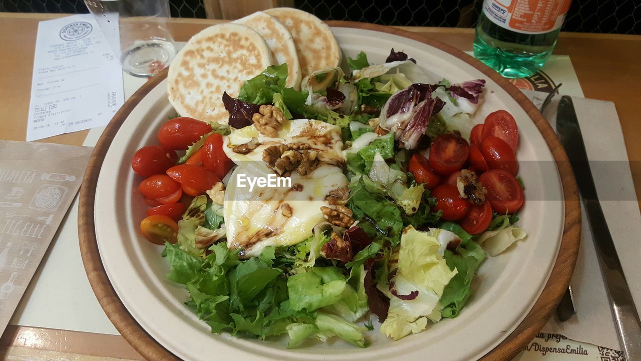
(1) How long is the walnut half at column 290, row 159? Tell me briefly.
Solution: I'd say 1.4 inches.
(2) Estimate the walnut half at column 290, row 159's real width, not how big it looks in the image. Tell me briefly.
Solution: I'd put it at 0.9 inches.
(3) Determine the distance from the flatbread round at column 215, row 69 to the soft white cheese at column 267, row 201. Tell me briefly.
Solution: It's about 5.2 inches.
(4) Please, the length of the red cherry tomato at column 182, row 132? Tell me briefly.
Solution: Probably 1.6 inches.
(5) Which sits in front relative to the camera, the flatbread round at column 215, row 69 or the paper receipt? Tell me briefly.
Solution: The flatbread round, I think.
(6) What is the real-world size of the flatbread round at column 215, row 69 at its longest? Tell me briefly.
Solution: 3.4 inches, roughly.
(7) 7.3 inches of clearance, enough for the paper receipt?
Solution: Yes.
